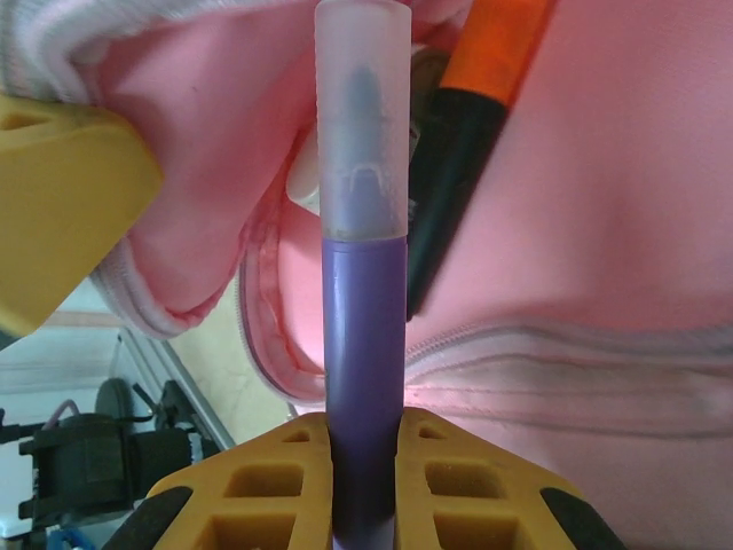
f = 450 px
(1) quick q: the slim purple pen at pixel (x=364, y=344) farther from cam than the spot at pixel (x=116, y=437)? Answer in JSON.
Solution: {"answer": false}
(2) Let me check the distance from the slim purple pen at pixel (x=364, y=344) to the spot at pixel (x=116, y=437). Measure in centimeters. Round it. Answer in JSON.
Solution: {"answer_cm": 41}
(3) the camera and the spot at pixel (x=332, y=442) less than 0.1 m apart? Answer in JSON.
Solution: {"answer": true}
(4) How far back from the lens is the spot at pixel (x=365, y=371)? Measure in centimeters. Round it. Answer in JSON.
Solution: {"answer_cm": 8}
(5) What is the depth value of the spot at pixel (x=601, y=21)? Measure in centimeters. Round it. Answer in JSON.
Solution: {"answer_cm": 12}
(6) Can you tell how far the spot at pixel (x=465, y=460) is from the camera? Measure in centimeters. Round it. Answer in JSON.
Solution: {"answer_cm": 7}
